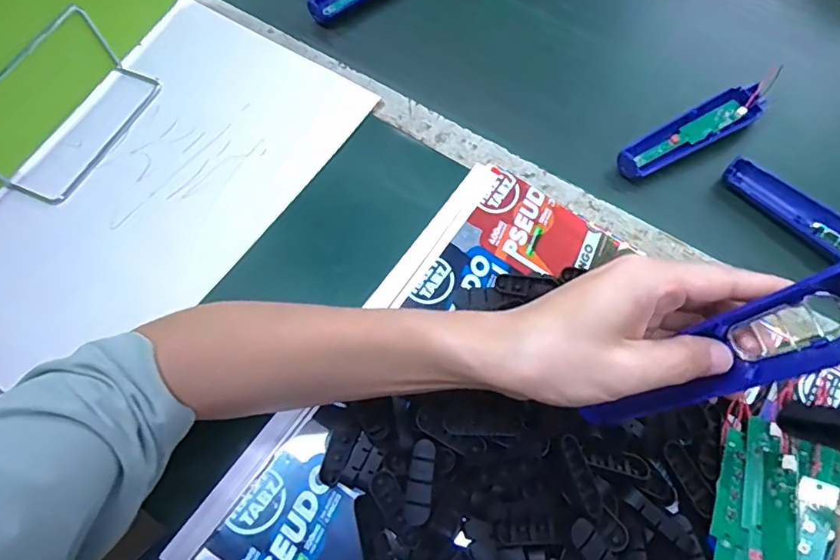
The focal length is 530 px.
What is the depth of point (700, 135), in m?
0.49
